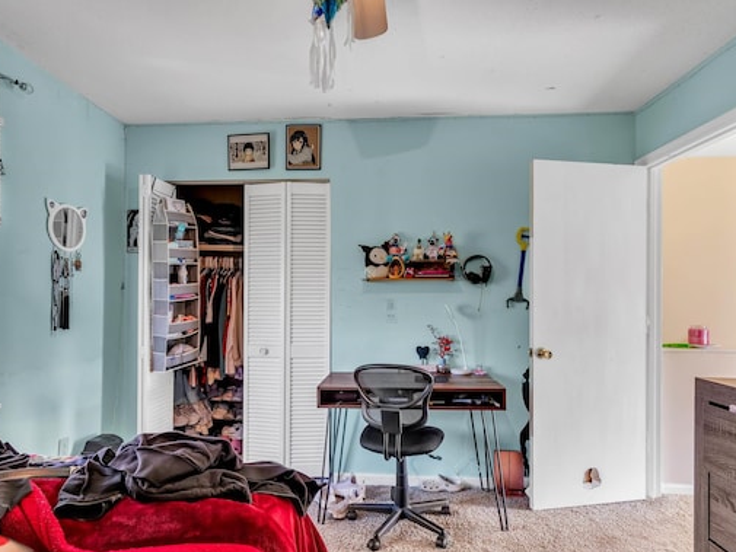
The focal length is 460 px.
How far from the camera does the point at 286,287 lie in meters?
3.20

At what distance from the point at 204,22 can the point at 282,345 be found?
199cm

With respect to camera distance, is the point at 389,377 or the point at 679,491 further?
the point at 679,491

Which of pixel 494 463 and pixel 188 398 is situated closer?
pixel 494 463

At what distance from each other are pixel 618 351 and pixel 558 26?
187 cm

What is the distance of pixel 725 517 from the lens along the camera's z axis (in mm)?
1651

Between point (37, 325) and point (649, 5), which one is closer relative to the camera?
point (649, 5)

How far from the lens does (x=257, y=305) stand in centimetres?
323

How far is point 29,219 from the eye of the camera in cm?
234

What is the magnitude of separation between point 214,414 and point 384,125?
2.53 m

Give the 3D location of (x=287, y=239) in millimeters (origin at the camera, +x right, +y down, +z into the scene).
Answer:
(-569, -255, 3211)

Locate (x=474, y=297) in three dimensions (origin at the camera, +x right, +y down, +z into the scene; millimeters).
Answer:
(724, 152, 3158)

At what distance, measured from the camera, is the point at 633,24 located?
2.12 m

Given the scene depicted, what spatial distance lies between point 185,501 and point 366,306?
2143mm

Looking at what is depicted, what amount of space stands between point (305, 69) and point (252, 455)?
2537mm

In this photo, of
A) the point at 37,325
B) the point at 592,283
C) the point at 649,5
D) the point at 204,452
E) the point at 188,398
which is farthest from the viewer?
the point at 188,398

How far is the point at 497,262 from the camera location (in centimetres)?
317

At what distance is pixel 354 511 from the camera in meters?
2.59

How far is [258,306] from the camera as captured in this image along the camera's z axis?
3.23 meters

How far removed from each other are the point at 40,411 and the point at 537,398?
9.22 feet

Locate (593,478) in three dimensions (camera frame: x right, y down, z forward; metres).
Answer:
(1.36, 1.23, 2.79)

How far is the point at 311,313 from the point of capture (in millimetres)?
3206

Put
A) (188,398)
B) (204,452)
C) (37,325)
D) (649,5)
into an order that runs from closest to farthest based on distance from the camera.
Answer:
1. (204,452)
2. (649,5)
3. (37,325)
4. (188,398)
